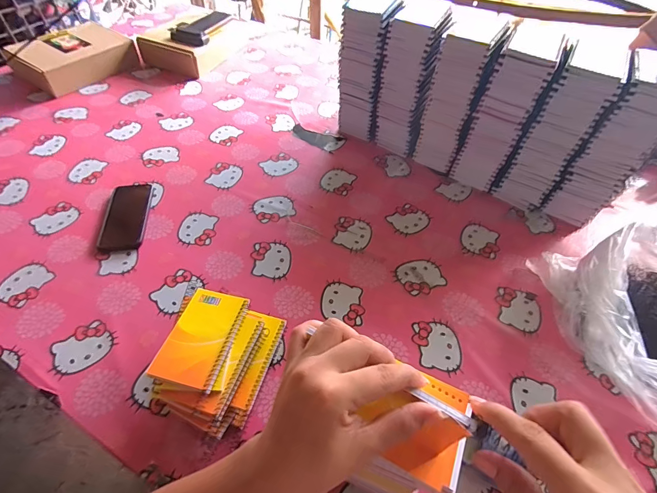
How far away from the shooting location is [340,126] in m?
0.905

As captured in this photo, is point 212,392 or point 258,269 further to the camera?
point 258,269

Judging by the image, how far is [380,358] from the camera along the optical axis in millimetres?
249

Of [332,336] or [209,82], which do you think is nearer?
[332,336]

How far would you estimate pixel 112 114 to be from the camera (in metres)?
0.914

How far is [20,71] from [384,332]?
1179 millimetres

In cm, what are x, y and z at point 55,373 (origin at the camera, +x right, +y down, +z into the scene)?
(-39.2, 18.1, 51.0)

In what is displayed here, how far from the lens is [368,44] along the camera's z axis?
0.726 meters

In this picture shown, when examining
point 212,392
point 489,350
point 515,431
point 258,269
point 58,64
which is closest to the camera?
point 515,431

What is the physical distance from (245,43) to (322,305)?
41.62 inches

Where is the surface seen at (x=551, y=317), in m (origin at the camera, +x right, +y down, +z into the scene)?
(0.375, 0.120, 0.597)

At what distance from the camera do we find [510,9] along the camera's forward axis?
4.636ft

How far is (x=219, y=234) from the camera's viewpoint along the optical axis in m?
0.692

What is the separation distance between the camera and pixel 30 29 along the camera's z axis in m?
1.113

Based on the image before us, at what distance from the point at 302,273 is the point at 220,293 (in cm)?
16.7

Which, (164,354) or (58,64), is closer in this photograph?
(164,354)

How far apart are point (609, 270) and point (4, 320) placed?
946 mm

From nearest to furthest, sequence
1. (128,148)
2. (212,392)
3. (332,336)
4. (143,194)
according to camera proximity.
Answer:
(332,336), (212,392), (143,194), (128,148)

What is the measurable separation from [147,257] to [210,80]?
2.158 ft

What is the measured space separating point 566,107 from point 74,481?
1.713m

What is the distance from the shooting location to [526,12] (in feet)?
4.590

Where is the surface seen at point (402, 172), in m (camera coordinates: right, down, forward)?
(0.174, -0.173, 0.833)

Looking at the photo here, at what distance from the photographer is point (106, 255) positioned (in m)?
0.643
